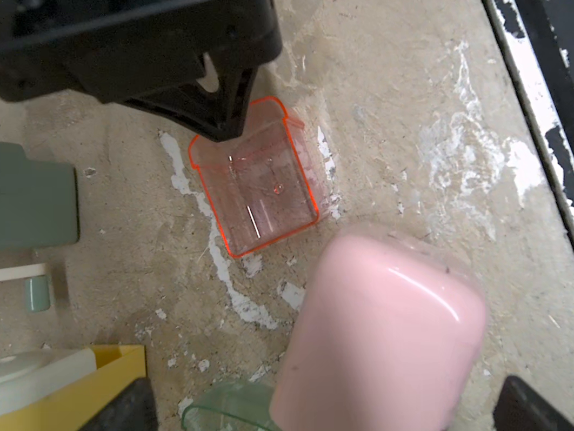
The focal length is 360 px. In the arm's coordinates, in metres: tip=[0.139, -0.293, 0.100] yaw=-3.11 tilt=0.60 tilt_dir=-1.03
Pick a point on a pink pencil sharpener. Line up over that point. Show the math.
Pink pencil sharpener: pixel (389, 328)
Going straight down, the gripper lands at: (344, 376)
Error right in the image: about 0.013 m
Error up in the image: about 0.015 m
Image right, in the arm's axes = (cos(yaw), sin(yaw)) = (cos(-3.11), sin(-3.11)) = (-1.000, -0.032)
Image up, in the arm's axes = (-sin(yaw), cos(yaw)) = (0.032, -1.000)
Move = error right * image right + error up * image up = 0.013 * (-1.000, -0.032) + 0.015 * (0.032, -1.000) = (-0.013, -0.015) m
Goal = tip + move = (0.139, -0.293) + (-0.013, -0.015) = (0.126, -0.308) m
Length of the move = sqrt((-0.013)^2 + (-0.015)^2) = 0.01985 m
Lined up already (within 0.02 m)? 0.01985 < 0.02, so yes
